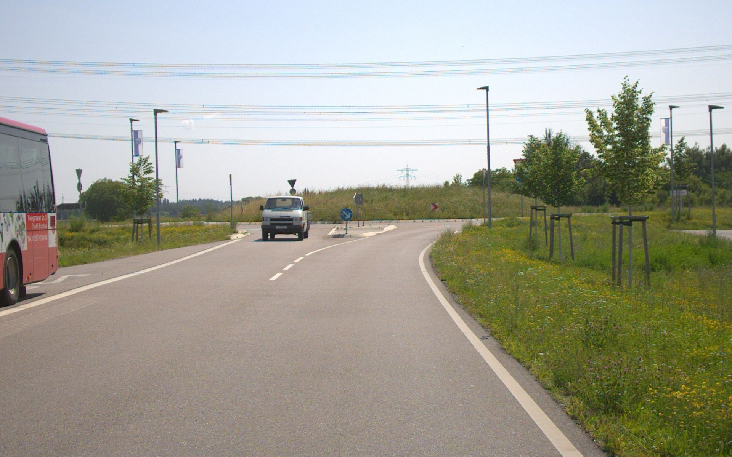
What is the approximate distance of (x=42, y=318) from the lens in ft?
57.2

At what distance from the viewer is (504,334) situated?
15.4 m

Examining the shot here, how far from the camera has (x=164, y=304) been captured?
766 inches

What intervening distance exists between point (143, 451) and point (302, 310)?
1070 cm

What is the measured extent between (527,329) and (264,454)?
8083 mm

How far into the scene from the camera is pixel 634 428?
893 centimetres

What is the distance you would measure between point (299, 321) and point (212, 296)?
4.50 meters

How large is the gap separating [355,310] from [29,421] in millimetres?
9933

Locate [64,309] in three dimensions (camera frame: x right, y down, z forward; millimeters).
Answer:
(-4310, 1231, 18812)

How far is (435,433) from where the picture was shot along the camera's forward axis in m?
8.66

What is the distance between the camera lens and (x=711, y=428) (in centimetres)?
805

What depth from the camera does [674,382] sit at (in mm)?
10005

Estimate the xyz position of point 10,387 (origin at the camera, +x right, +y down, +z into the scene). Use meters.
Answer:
(-2.91, 1.34, 10.75)

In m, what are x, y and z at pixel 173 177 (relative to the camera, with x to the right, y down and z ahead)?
(-8.05, -1.94, 55.34)

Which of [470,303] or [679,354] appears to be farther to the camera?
[470,303]

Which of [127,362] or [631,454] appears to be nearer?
[631,454]

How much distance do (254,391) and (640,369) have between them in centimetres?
343

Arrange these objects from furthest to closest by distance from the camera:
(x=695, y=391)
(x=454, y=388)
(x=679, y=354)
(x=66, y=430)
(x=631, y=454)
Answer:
(x=679, y=354), (x=454, y=388), (x=695, y=391), (x=66, y=430), (x=631, y=454)

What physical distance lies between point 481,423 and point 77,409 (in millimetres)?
2961

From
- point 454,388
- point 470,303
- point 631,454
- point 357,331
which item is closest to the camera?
point 631,454

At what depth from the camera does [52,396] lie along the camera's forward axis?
1030 centimetres

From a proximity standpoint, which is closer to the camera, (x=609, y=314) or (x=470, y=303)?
(x=609, y=314)

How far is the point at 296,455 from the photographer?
25.9 feet
